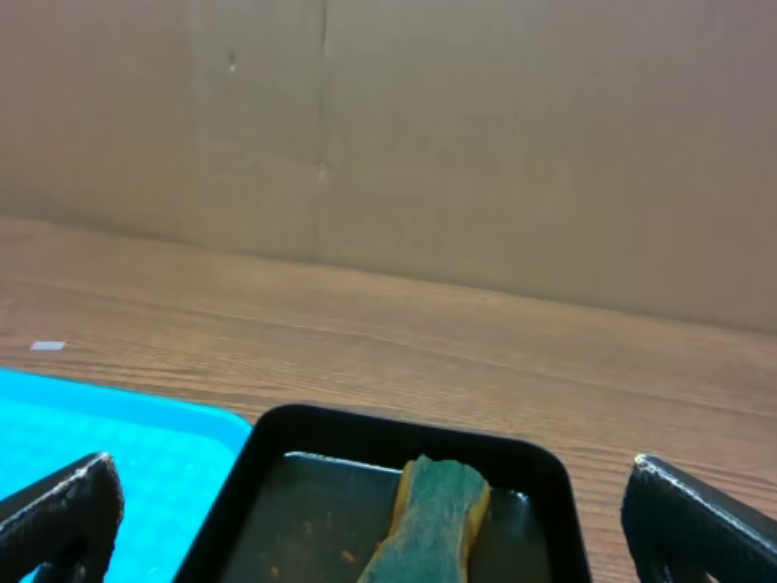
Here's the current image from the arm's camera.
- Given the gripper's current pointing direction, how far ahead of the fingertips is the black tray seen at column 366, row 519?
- 151 millimeters along the approach axis.
